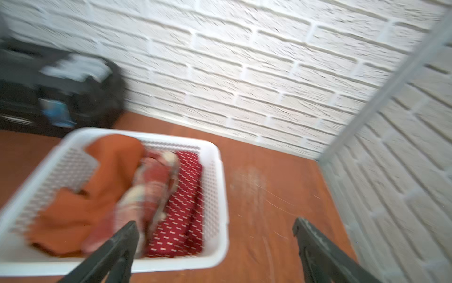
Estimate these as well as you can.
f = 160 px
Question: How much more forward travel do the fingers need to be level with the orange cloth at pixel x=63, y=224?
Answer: About 0.135 m.

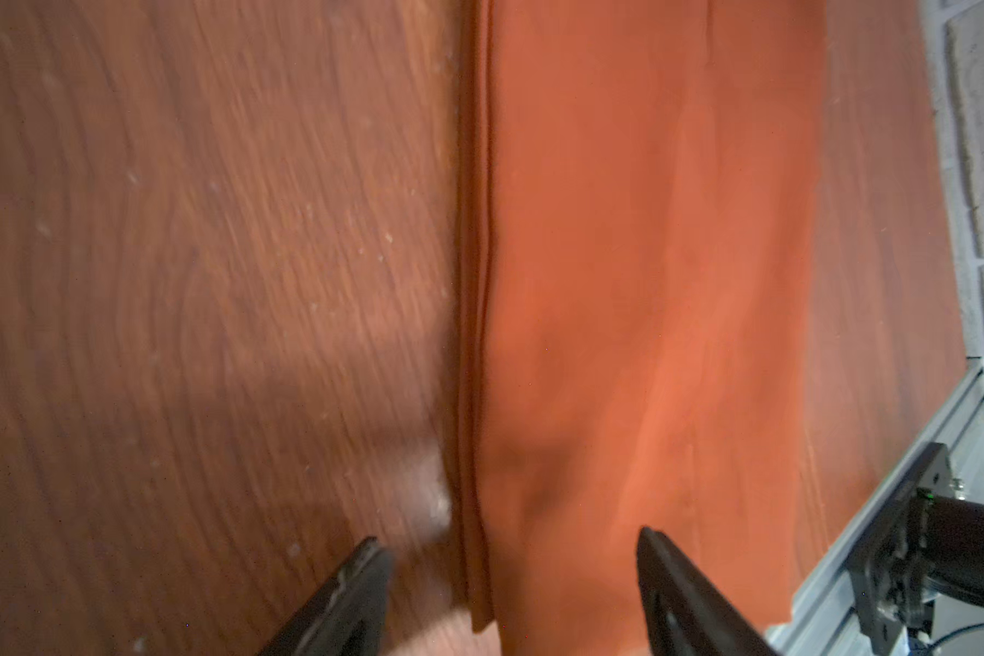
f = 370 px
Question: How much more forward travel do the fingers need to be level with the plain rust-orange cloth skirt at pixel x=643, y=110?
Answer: About 0.114 m.

